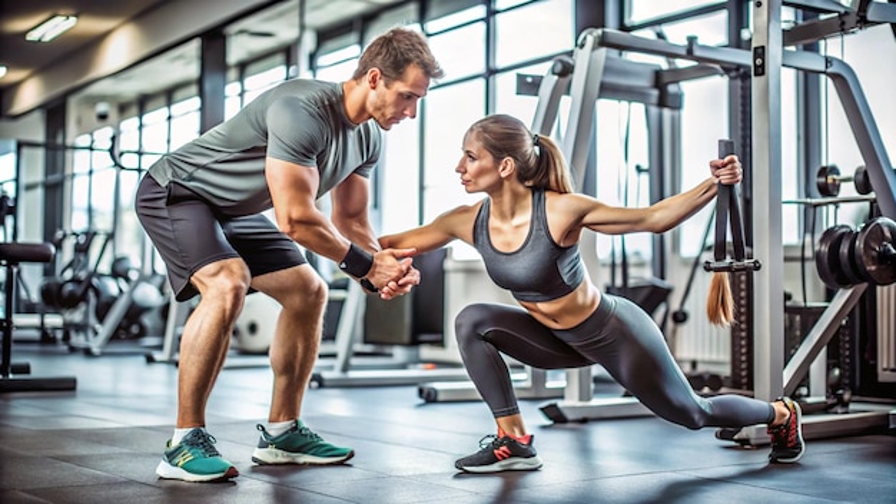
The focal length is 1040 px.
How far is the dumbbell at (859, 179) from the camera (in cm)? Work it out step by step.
Edge pixels: (816, 182), (869, 179)
Physical size ≈ 21.0 cm
Size in the image = sqrt((869 - 816)^2 + (182 - 179)^2) = 53 px
Depth = focal length * physical size / size in the image = 1040 * 21.0 / 53 = 412.1 cm
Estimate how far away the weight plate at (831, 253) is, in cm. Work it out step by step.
Edge pixels: (833, 225), (835, 289)
Physical size ≈ 21.9 cm
Size in the image = sqrt((835 - 833)^2 + (289 - 225)^2) = 64 px
Depth = focal length * physical size / size in the image = 1040 * 21.9 / 64 = 355.9 cm
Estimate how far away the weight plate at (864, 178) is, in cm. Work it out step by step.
Edge pixels: (857, 166), (866, 195)
Physical size ≈ 11.3 cm
Size in the image = sqrt((866 - 857)^2 + (195 - 166)^2) = 30 px
Depth = focal length * physical size / size in the image = 1040 * 11.3 / 30 = 391.7 cm
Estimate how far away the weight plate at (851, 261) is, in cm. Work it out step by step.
Edge pixels: (847, 231), (854, 285)
Physical size ≈ 18.2 cm
Size in the image = sqrt((854 - 847)^2 + (285 - 231)^2) = 54 px
Depth = focal length * physical size / size in the image = 1040 * 18.2 / 54 = 350.5 cm
